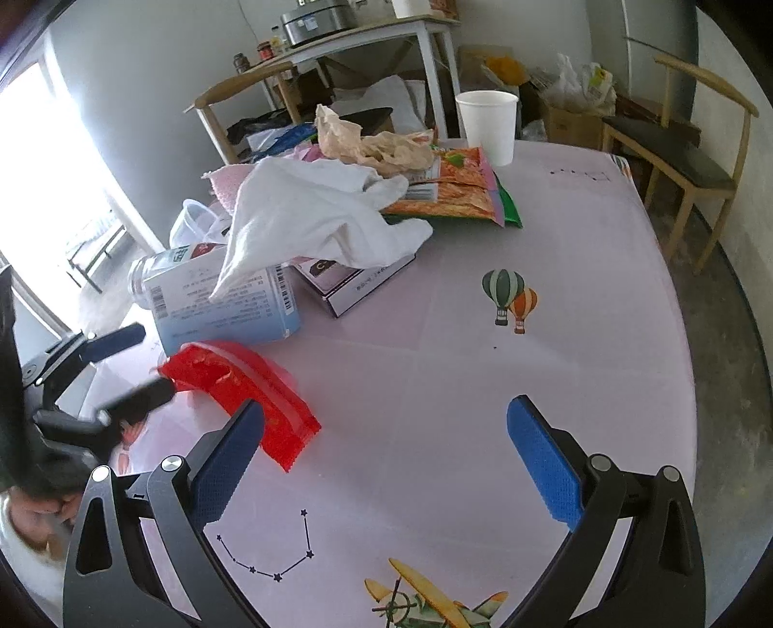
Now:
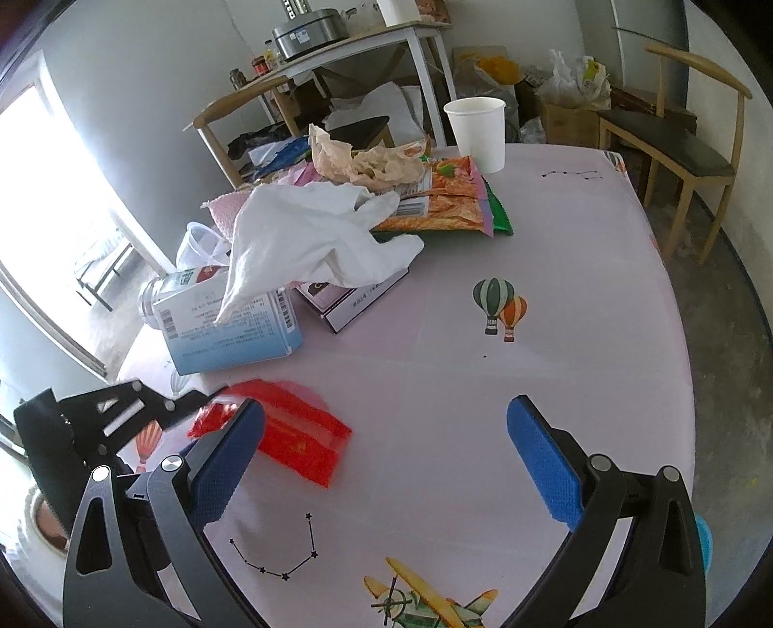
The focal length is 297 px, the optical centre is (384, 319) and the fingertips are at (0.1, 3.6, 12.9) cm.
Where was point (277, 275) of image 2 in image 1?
[281, 248]
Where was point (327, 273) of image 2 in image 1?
[336, 250]
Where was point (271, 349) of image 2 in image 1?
[267, 331]
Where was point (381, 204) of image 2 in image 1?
[390, 187]
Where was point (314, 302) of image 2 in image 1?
[316, 283]
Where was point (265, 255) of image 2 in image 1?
[270, 227]
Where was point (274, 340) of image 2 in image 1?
[271, 322]
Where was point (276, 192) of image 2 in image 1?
[283, 165]
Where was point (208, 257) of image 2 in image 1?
[203, 235]
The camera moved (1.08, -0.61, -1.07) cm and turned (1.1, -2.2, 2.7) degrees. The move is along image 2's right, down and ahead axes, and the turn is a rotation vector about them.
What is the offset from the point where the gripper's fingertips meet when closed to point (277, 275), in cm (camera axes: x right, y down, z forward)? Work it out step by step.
In image 1: (281, 248)
Lens distortion: small
With the camera's turn undone = (281, 248) rotated by (-1.1, 2.2, -2.7) degrees = (291, 259)
Disparity in y = 259 - 275 = -16 px
Pixels from centre = 259 - 319 = -60 px
Depth = (focal length * move down - pixels from centre * move ahead) / disparity = (297 * (-0.61) - (-60) * (-1.07)) / (-16) = (-181.17 - 64.2) / (-16) = -245.37 / (-16) = 15.3 cm
Right of the camera ~ -5.8 cm
Down from the camera ~ -2.4 cm
Offset = (right, down, depth) - fingertips = (-5.8, -2.4, 15.3) - (0.1, 3.6, 12.9) = (-5.9, -6.0, 2.4) cm
Between the fingers? no
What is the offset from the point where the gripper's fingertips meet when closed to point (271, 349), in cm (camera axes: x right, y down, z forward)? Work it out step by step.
In image 1: (267, 331)
Lens distortion: small
With the camera's turn undone = (267, 331) rotated by (-1.1, 2.2, -2.7) degrees = (281, 342)
Disparity in x = 281 - 271 = 10 px
Pixels from centre = 281 - 384 = -103 px
Depth = (focal length * move right - pixels from centre * move ahead) / disparity = (297 * 1.08 - (-103) * (-1.07)) / 10 = (320.76 - 110.21) / 10 = 210.55 / 10 = 21.1 cm
Right of the camera ~ -8.5 cm
Down from the camera ~ 2.2 cm
Offset = (right, down, depth) - fingertips = (-8.5, 2.2, 21.1) - (0.1, 3.6, 12.9) = (-8.6, -1.4, 8.2) cm
Between the fingers? no
